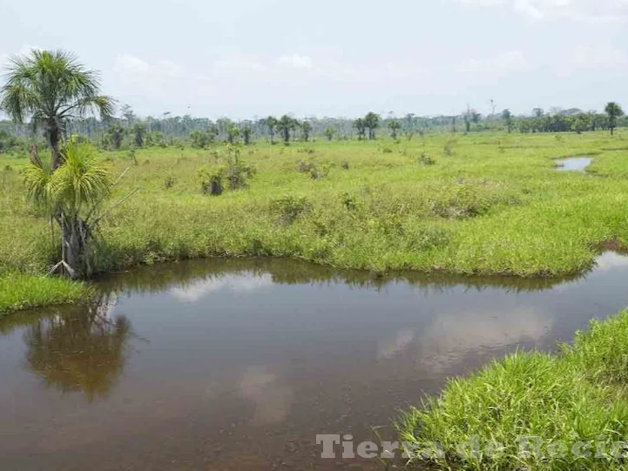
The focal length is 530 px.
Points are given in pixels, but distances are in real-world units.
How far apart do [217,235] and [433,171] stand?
58.3ft

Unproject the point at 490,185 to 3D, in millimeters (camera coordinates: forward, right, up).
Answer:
(24952, 8570, 2406)

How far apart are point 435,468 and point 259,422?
8.97ft

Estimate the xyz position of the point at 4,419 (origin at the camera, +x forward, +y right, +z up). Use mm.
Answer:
(8624, -4827, -2882)

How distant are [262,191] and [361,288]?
13.6 m

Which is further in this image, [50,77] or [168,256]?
[168,256]

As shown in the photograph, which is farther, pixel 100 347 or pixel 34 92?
pixel 34 92

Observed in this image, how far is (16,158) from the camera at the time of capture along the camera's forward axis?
51.9 m

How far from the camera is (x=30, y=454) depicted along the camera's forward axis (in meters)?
7.64

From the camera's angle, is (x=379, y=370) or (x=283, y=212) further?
(x=283, y=212)

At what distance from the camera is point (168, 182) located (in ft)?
98.8

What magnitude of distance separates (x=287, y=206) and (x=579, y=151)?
139 feet

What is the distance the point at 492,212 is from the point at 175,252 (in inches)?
481

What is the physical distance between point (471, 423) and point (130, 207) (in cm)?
1676

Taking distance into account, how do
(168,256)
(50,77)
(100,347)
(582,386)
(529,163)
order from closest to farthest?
(582,386) → (100,347) → (50,77) → (168,256) → (529,163)

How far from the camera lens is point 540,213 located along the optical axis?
1956cm

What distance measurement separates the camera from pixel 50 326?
12.6 metres

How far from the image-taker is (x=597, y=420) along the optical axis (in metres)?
6.29

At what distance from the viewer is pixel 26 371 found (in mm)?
10398

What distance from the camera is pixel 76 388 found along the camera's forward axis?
9.63 meters

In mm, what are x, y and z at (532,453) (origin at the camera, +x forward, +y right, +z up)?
(6206, 2649, -2638)

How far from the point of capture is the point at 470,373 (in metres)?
8.73

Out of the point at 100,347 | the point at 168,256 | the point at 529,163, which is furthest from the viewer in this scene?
the point at 529,163
